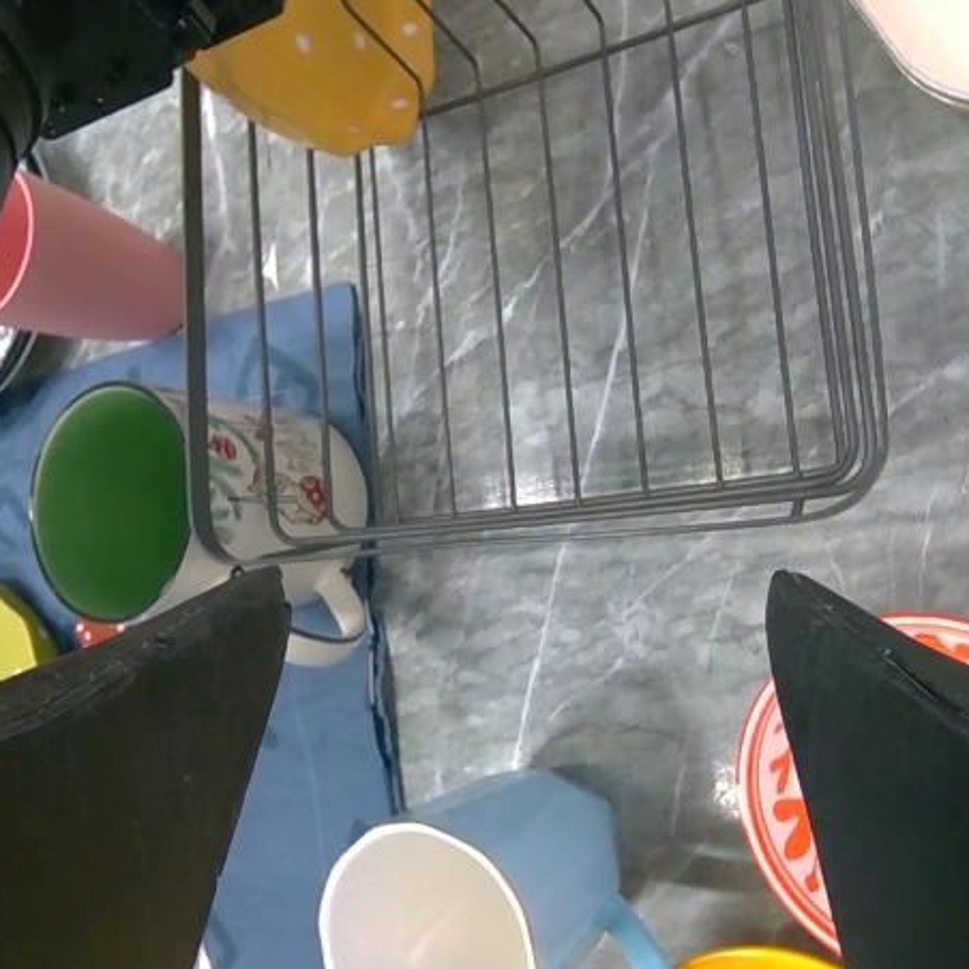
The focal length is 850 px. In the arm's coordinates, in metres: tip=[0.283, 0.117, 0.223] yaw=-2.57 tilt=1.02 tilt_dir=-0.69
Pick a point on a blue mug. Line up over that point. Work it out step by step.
Blue mug: pixel (474, 903)
Going straight down, the gripper lands at: (780, 570)
Error right in the picture ~ -0.100 m
Error up in the picture ~ -0.124 m
Picture right, in the arm's axes = (cos(yaw), sin(yaw)) = (cos(-2.57), sin(-2.57)) = (-0.841, -0.541)
Picture up, in the arm's axes = (-sin(yaw), cos(yaw)) = (0.541, -0.841)
Move = error right * picture right + error up * picture up = -0.100 * (-0.841, -0.541) + (-0.124) * (0.541, -0.841) = (0.017, 0.158) m
Target = tip + move = (0.283, 0.117) + (0.017, 0.158) = (0.300, 0.275) m
Length of the move = sqrt(0.017**2 + 0.158**2) = 0.159 m
Lined up to begin with (within 0.02 m)? 0.159 >= 0.02, so no
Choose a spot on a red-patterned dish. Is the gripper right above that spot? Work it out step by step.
Red-patterned dish: pixel (781, 802)
Going straight down, the gripper lands at: (780, 570)
Error right in the picture ~ 0.010 m
Error up in the picture ~ -0.077 m
Picture right, in the arm's axes = (cos(yaw), sin(yaw)) = (cos(-2.57), sin(-2.57)) = (-0.841, -0.541)
Picture up, in the arm's axes = (-sin(yaw), cos(yaw)) = (0.541, -0.841)
Move = error right * picture right + error up * picture up = 0.010 * (-0.841, -0.541) + (-0.077) * (0.541, -0.841) = (-0.050, 0.059) m
Target = tip + move = (0.283, 0.117) + (-0.050, 0.059) = (0.233, 0.176) m
Length of the move = sqrt((-0.050)**2 + 0.059**2) = 0.077 m
Lined up (within 0.02 m)? 0.077 >= 0.02, so no
